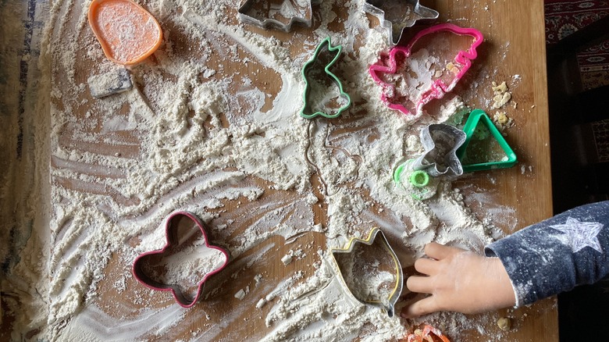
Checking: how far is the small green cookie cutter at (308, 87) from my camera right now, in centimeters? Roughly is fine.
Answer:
49
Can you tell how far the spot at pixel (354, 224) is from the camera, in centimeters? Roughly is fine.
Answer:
49
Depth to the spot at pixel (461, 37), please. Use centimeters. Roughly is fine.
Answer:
50
